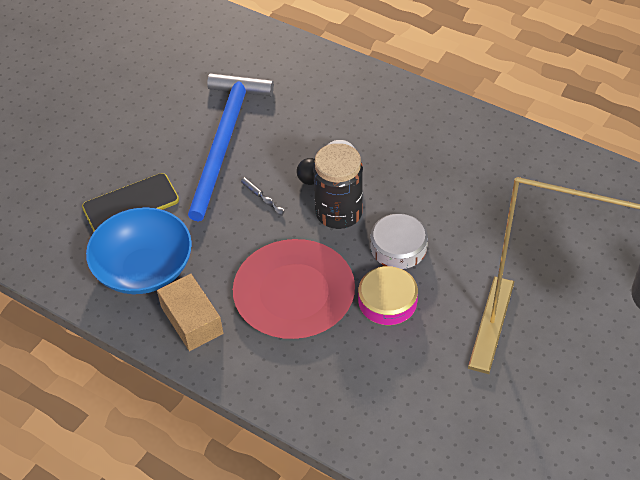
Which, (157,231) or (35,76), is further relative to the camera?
(35,76)

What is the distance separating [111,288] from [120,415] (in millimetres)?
886

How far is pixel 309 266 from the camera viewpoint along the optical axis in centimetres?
158.2

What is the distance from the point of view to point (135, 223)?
161.7cm

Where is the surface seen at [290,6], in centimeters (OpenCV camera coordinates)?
(-8.9, -70.1, 318.3)

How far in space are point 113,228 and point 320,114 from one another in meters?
0.409

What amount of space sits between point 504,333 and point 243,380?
0.374 metres

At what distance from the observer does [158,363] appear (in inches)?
58.66

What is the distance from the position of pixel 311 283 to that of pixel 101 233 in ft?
1.068

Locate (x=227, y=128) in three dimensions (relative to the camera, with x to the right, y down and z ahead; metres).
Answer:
(-0.151, -0.183, 1.737)

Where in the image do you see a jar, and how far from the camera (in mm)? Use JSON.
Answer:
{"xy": [338, 186], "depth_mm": 1546}

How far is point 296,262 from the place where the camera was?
158.6 centimetres

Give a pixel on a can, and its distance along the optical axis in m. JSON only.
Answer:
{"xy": [399, 241], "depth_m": 1.567}

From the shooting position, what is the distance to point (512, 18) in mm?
3119

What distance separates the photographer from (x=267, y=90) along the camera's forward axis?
179.6 cm

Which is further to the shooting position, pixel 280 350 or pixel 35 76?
pixel 35 76

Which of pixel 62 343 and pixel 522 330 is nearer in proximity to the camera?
pixel 522 330

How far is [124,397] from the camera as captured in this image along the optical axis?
2.368 m

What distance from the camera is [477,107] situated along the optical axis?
1783mm
